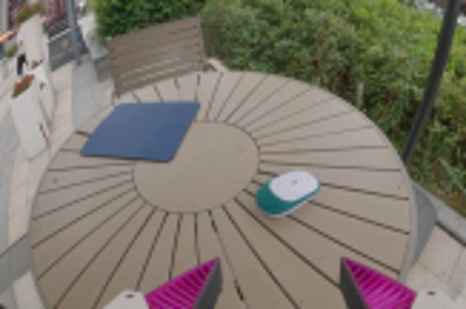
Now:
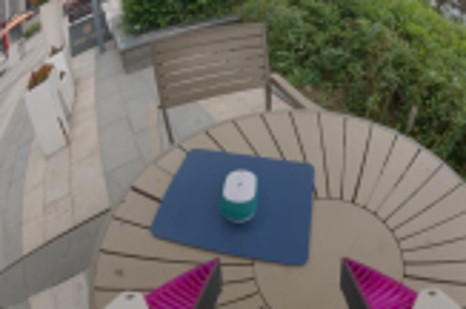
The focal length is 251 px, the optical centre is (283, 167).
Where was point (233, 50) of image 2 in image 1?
[173, 41]
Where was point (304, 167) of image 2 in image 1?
[193, 104]
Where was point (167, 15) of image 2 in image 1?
[135, 25]
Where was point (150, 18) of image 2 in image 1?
[120, 29]
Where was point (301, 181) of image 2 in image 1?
[186, 112]
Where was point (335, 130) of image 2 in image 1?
[231, 81]
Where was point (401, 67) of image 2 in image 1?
[347, 48]
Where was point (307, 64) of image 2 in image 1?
[262, 58]
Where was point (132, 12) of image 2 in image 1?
[104, 24]
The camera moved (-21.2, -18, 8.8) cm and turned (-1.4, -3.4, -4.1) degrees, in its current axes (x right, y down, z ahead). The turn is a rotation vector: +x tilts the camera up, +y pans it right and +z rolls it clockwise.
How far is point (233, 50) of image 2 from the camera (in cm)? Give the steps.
Match in image 1: (173, 41)
Lens distortion: too large to triangulate
Depth by eye ≈ 90.3 cm
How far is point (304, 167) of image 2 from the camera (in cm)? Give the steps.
Match in image 1: (193, 104)
Lens distortion: too large to triangulate
Depth by eye ≈ 48.3 cm
